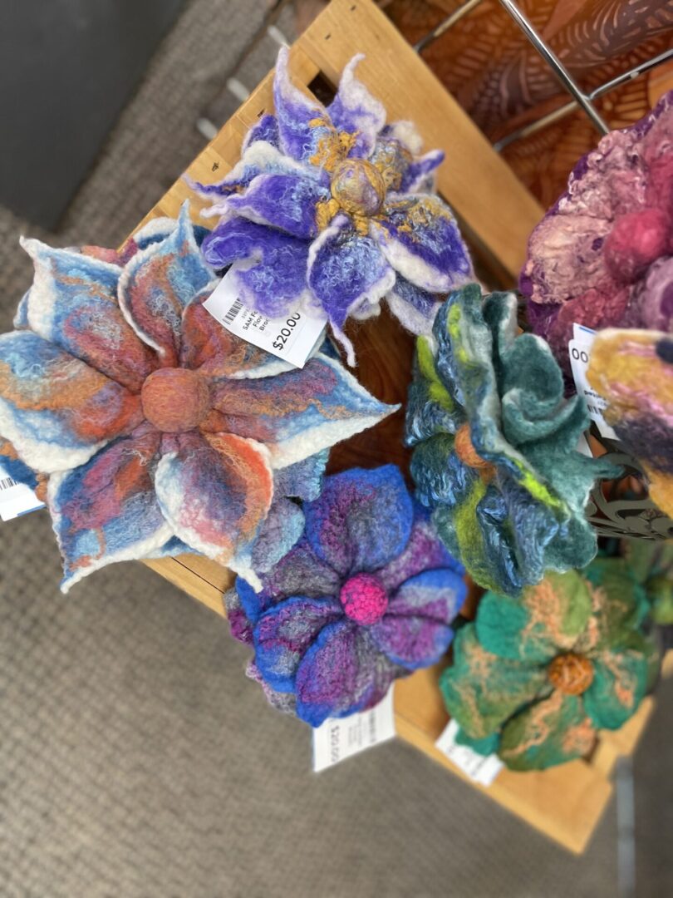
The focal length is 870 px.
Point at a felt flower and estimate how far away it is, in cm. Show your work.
Location: (336, 214)
Edges: (249, 135), (435, 303)
Apparent span = √((435 - 249)² + (303 - 135)²) = 251 px
Real span ≈ 10.6 cm
Depth = focal length × real span / apparent span = 870 × 10.6 / 251 = 36.7 cm
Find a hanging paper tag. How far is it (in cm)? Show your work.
Location: (264, 328)
Edges: (209, 296), (314, 348)
Apparent span = √((314 - 209)² + (348 - 296)²) = 117 px
Real span ≈ 5.0 cm
Depth = focal length × real span / apparent span = 870 × 5.0 / 117 = 37.2 cm
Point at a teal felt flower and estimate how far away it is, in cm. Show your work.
Location: (498, 446)
Edges: (460, 289), (533, 583)
Apparent span = √((533 - 460)² + (583 - 289)²) = 303 px
Real span ≈ 11.5 cm
Depth = focal length × real span / apparent span = 870 × 11.5 / 303 = 33.0 cm
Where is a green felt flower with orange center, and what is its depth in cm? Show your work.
Location: (552, 666)
Edges: (459, 740), (643, 591)
Apparent span = √((643 - 459)² + (740 - 591)²) = 237 px
Real span ≈ 13.4 cm
Depth = focal length × real span / apparent span = 870 × 13.4 / 237 = 49.2 cm
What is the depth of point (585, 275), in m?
0.331
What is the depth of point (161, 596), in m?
0.626
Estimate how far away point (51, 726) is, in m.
0.585
